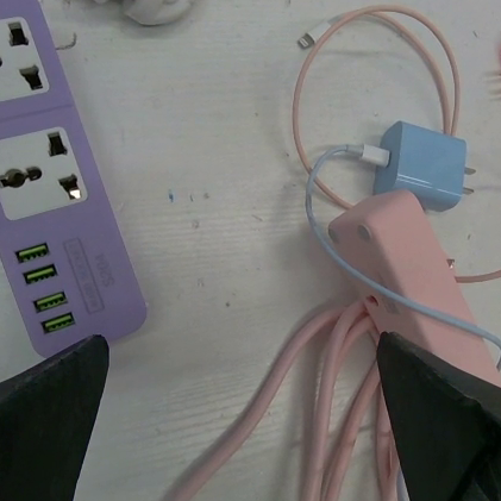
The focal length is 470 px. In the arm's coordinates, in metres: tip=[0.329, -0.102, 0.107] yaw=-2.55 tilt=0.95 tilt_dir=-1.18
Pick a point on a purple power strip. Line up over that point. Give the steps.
Purple power strip: at (75, 238)
Going straight down, the gripper lands at: (200, 325)
Error right in the picture: about -0.058 m
Error up in the picture: about 0.039 m
Picture right, in the arm's axes = (cos(yaw), sin(yaw)) = (cos(-2.55), sin(-2.55)) = (-0.830, -0.558)
Picture up, in the arm's axes = (-sin(yaw), cos(yaw)) = (0.558, -0.830)
Move = error right * picture right + error up * picture up = -0.058 * (-0.830, -0.558) + 0.039 * (0.558, -0.830) = (0.070, 0.000) m
Target = tip + move = (0.329, -0.102) + (0.070, 0.000) = (0.399, -0.102) m
Length of the move = sqrt(0.070^2 + 0.000^2) = 0.070 m
Already lined up (within 0.02 m)? 0.070 >= 0.02, so no
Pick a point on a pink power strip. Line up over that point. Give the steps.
Pink power strip: at (384, 236)
Going straight down, the gripper lands at: (200, 325)
Error right in the picture: about 0.068 m
Error up in the picture: about 0.041 m
Picture right, in the arm's axes = (cos(yaw), sin(yaw)) = (cos(-2.55), sin(-2.55)) = (-0.830, -0.558)
Picture up, in the arm's axes = (-sin(yaw), cos(yaw)) = (0.558, -0.830)
Move = error right * picture right + error up * picture up = 0.068 * (-0.830, -0.558) + 0.041 * (0.558, -0.830) = (-0.034, -0.072) m
Target = tip + move = (0.329, -0.102) + (-0.034, -0.072) = (0.295, -0.174) m
Length of the move = sqrt((-0.034)^2 + (-0.072)^2) = 0.080 m
Already lined up (within 0.02 m)? 0.080 >= 0.02, so no
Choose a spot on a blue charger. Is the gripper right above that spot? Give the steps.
Blue charger: at (426, 164)
Going straight down, the gripper lands at: (200, 325)
Error right in the picture: about 0.119 m
Error up in the picture: about 0.087 m
Picture right, in the arm's axes = (cos(yaw), sin(yaw)) = (cos(-2.55), sin(-2.55)) = (-0.830, -0.558)
Picture up, in the arm's axes = (-sin(yaw), cos(yaw)) = (0.558, -0.830)
Move = error right * picture right + error up * picture up = 0.119 * (-0.830, -0.558) + 0.087 * (0.558, -0.830) = (-0.050, -0.139) m
Target = tip + move = (0.329, -0.102) + (-0.050, -0.139) = (0.279, -0.241) m
Length of the move = sqrt((-0.050)^2 + (-0.139)^2) = 0.148 m
Lined up (within 0.02 m)? 0.148 >= 0.02, so no
